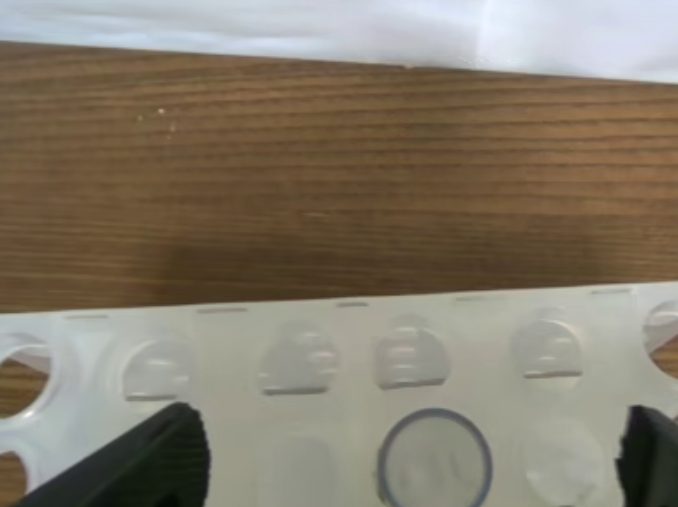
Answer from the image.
With a tolerance of 4 centimetres, is the gripper pointed at the rack at x=310, y=365?
Answer:
Yes
The rack at x=310, y=365: still ahead of the fingertips after they advance 4 centimetres in the direction they face?
Answer:
No
